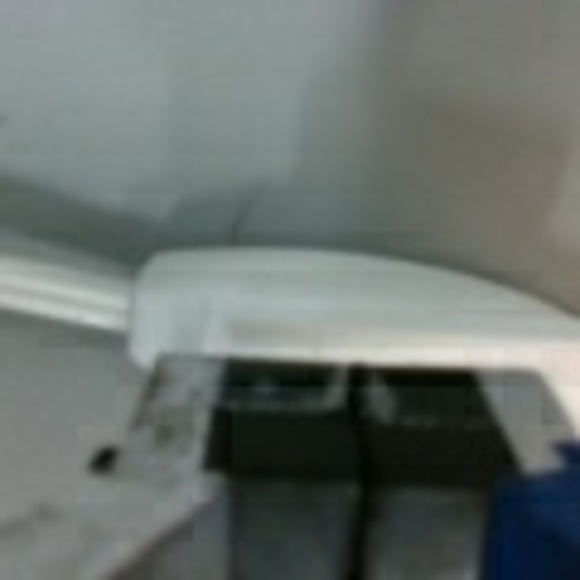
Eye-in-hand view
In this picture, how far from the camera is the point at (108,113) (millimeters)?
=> The depth is 87 mm.
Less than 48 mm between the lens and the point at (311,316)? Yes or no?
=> no
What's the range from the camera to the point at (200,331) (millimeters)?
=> Roughly 83 mm.
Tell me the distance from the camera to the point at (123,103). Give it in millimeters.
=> I'd say 86 mm.
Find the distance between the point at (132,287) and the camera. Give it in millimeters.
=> It's 89 mm away.
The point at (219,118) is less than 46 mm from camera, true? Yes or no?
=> no
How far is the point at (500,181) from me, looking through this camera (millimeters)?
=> Approximately 88 mm.
